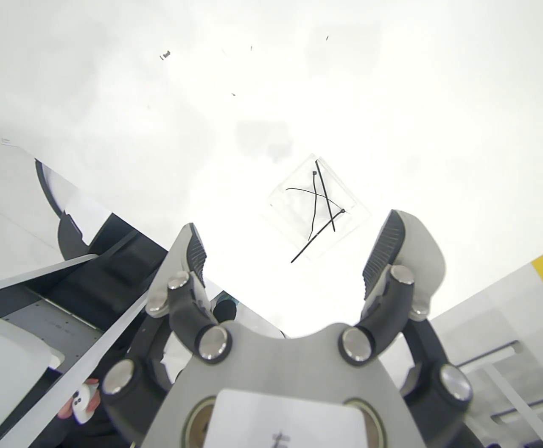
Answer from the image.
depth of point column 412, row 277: 8 cm
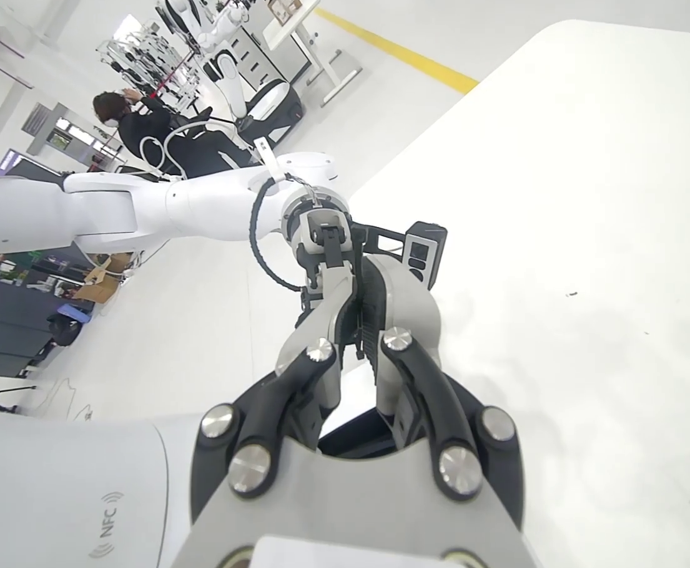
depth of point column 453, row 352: 41 cm
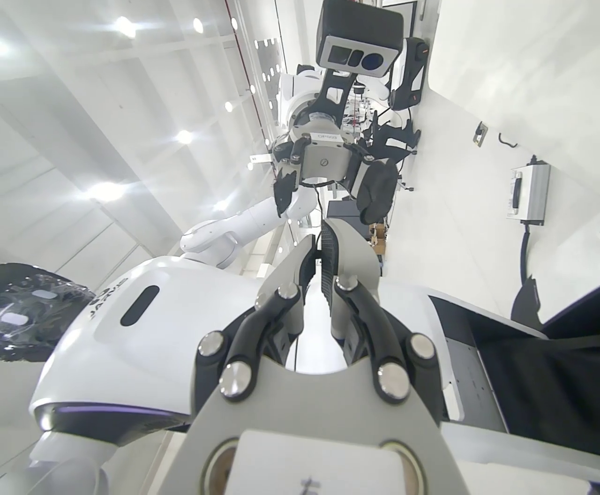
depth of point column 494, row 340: 47 cm
